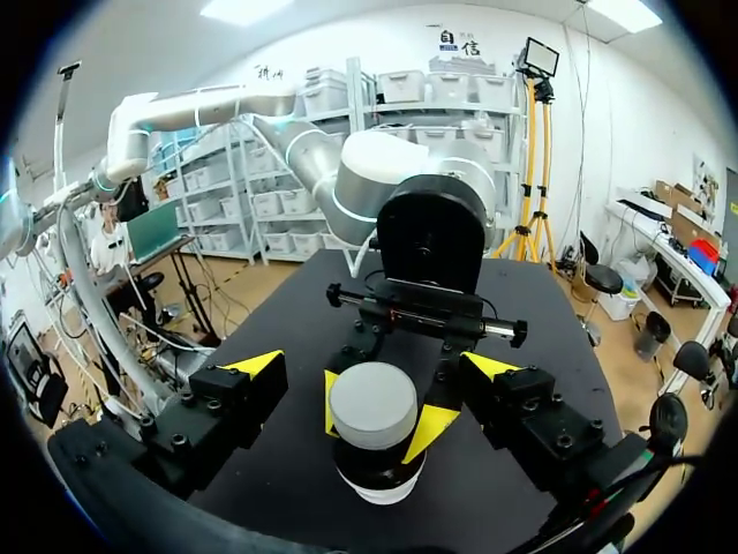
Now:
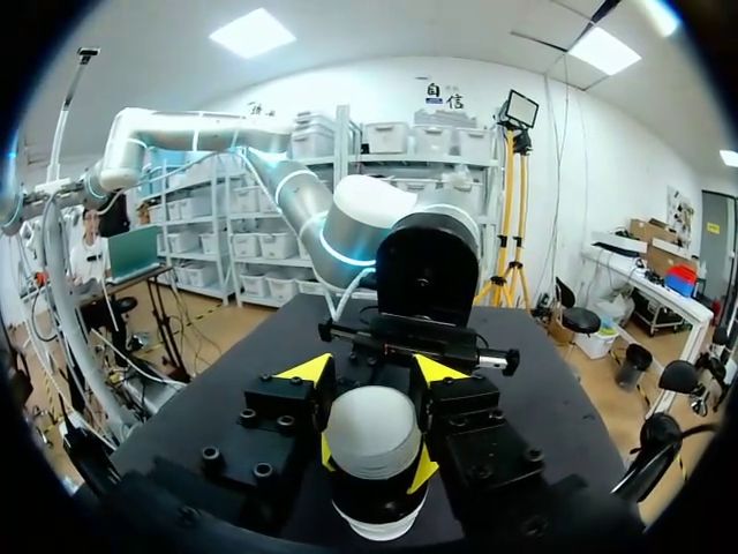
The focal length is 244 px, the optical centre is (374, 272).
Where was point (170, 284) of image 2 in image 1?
[194, 253]
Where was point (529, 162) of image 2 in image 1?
[552, 111]
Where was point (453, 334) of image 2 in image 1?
[459, 302]
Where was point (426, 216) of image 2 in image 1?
[428, 179]
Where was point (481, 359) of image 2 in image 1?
[487, 329]
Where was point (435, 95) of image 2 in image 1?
[449, 42]
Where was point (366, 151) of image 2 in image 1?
[381, 101]
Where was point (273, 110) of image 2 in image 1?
[281, 69]
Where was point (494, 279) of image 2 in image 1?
[518, 229]
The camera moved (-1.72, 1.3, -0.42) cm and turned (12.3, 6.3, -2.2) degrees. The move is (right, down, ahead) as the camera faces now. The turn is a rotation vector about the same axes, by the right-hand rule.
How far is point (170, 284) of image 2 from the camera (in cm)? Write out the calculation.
Same point in image 1: (194, 253)
Lens distortion: too large to triangulate
Depth by eye ≈ 249.5 cm
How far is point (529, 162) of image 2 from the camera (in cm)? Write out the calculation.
Same point in image 1: (552, 111)
Lens distortion: too large to triangulate
Depth by eye ≈ 177.4 cm
